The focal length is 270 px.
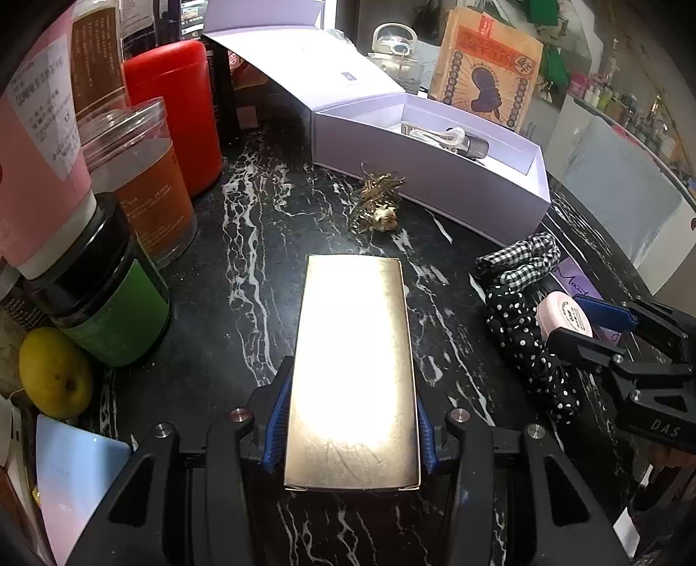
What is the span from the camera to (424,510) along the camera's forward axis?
8.8cm

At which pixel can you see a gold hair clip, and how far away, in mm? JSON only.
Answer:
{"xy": [379, 205], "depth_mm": 179}

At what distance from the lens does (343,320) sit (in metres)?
0.105

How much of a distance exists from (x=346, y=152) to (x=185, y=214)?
150 millimetres

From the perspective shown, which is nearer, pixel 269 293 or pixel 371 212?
pixel 269 293

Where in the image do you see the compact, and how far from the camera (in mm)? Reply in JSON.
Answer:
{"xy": [563, 314], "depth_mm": 125}

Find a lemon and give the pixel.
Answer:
[55, 372]

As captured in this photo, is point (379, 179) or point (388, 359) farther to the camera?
point (379, 179)

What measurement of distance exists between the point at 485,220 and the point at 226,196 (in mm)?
224

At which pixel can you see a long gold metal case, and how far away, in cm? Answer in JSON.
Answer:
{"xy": [355, 362], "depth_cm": 9.6}

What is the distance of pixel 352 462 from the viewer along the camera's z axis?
0.074 metres

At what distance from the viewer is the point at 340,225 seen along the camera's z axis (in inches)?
7.64

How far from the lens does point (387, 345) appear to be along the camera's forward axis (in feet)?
0.327

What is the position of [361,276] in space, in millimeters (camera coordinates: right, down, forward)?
(6, -8, 117)

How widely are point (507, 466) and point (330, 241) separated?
16.5 centimetres

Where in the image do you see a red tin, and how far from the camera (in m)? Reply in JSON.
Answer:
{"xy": [179, 113], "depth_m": 0.144}

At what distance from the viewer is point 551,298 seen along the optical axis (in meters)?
0.134

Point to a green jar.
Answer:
(109,305)

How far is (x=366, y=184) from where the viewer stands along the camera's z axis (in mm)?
181

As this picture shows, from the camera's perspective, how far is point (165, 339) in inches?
5.09

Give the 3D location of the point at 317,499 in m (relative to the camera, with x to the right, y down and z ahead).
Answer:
(-0.013, 0.089, 0.091)

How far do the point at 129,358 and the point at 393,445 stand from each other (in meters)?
0.141

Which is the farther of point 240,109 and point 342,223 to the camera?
point 240,109
